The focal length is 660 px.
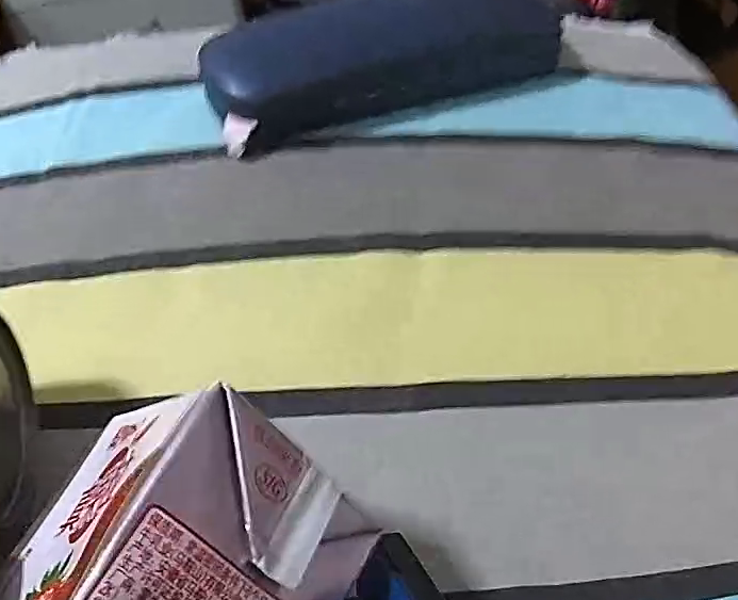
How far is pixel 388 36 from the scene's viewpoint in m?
0.221

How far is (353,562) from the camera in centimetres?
10.1

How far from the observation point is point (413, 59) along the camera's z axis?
22.1 cm

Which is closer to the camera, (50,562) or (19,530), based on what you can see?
(50,562)

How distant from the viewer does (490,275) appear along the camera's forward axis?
0.178 metres

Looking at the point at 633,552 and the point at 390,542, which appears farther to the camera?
the point at 633,552

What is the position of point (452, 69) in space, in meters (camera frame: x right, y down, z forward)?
(0.034, -0.083, 0.229)

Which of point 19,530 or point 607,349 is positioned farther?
point 607,349

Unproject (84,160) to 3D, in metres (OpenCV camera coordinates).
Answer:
(-0.096, -0.051, 0.211)

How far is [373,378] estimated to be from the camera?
15.5 cm

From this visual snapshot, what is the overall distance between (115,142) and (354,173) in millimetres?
86

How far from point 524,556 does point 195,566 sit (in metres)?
0.075

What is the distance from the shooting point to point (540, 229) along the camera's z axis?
0.626 ft

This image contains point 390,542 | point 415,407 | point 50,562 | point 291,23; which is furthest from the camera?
point 291,23

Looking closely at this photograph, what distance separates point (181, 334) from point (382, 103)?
113 mm

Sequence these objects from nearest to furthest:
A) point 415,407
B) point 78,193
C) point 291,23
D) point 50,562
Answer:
point 50,562
point 415,407
point 78,193
point 291,23

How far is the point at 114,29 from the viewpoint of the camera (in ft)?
2.983

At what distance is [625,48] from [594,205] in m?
0.124

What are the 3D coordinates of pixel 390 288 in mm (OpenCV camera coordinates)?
(6, -3, 173)

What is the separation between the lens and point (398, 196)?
7.79 inches

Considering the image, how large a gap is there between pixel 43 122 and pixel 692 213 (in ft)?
0.787

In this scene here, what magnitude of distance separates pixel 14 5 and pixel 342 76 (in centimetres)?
88.9

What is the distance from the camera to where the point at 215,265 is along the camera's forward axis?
0.582ft
